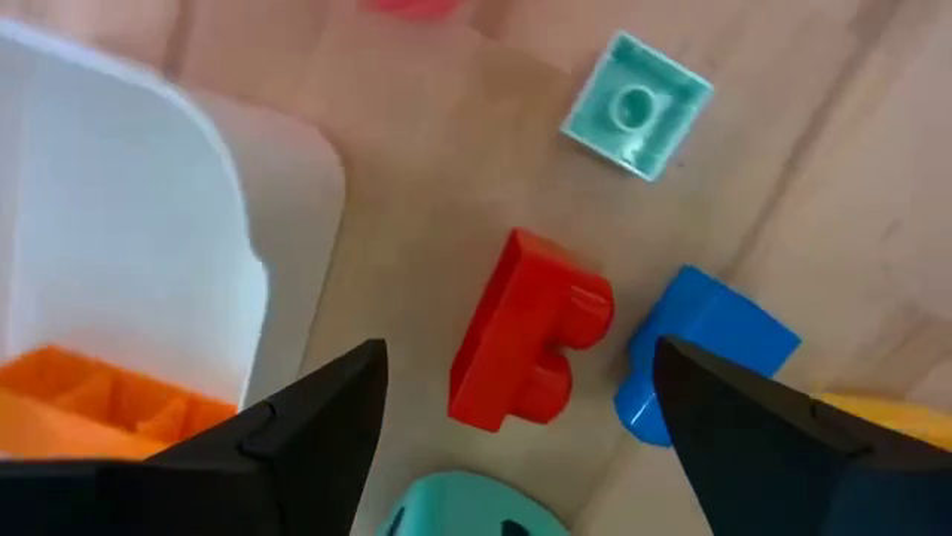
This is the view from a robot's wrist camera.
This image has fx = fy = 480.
[request] Where does the orange block at pixel (89, 393) sit relative to the end effector, in its frame, along all three axes?
a) left by 16 centimeters / down by 5 centimeters / forward by 6 centimeters
b) left by 16 centimeters / up by 5 centimeters / forward by 6 centimeters
c) right by 16 centimeters / down by 5 centimeters / forward by 6 centimeters
d) right by 16 centimeters / up by 5 centimeters / forward by 6 centimeters
[reply] a
[request] The white tray at pixel (121, 224) relative to the end effector axis, up/down, as seen from the wrist camera (cm)? No need to be exact.
[reply] Up by 1 centimeter
[request] How much space is there between your fingertips and the blue block at pixel (722, 323)?
a) 7 centimeters
b) 11 centimeters
[reply] a
[request] With 2 centimeters more along my pointing direction, would I still be short of the small teal block at pixel (638, 104)?
a) No
b) Yes
[reply] b
[request] What is the separation between the fingertips and the red block at pixel (528, 335)?
a) 4 centimeters
b) 15 centimeters
c) 27 centimeters
d) 8 centimeters
[reply] a
